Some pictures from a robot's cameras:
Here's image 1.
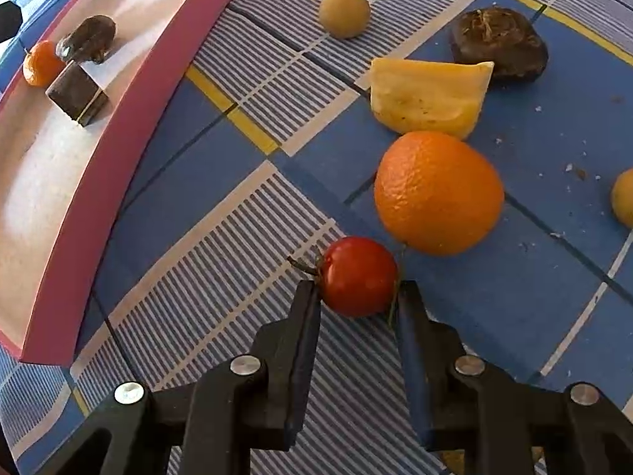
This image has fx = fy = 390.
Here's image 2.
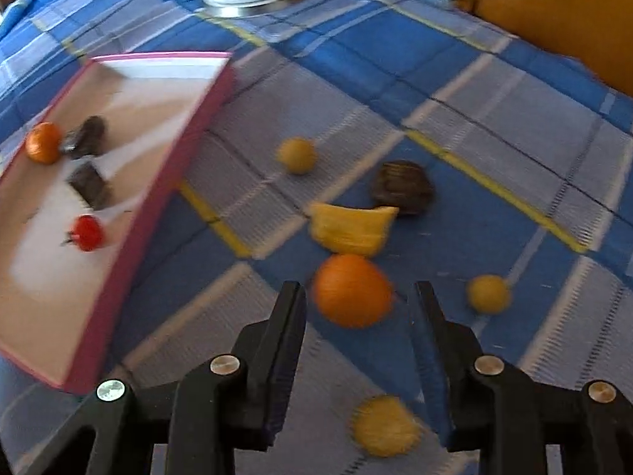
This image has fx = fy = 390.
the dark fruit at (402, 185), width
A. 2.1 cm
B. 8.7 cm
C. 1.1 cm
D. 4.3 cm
D
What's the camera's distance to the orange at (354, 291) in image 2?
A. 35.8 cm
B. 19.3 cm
B
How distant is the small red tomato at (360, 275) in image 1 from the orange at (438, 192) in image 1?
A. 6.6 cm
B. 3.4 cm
B
